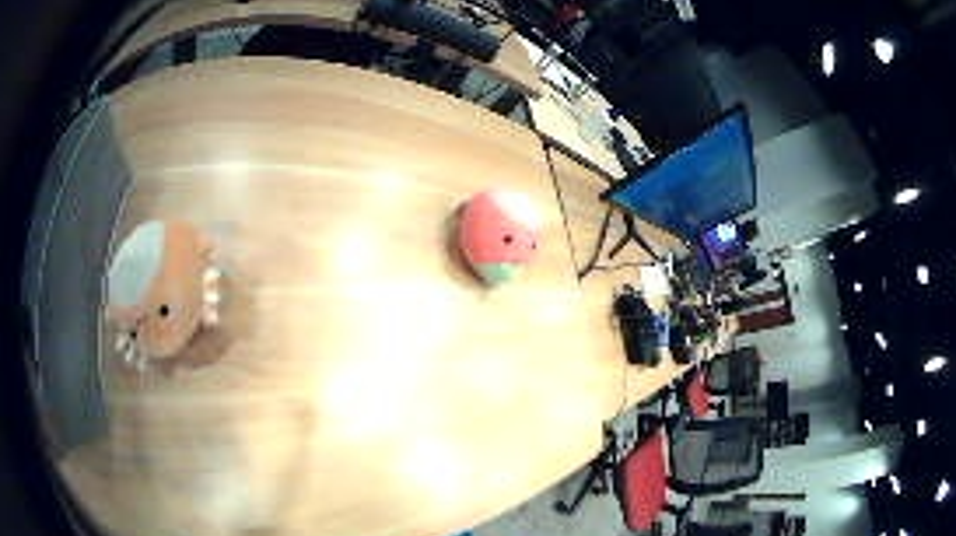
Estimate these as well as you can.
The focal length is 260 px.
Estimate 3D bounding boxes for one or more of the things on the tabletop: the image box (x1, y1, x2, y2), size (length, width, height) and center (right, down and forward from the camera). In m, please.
1. red plush toy: [459, 189, 539, 287]; [0.110, 0.080, 0.098]; [0.016, -0.032, 0.353] m

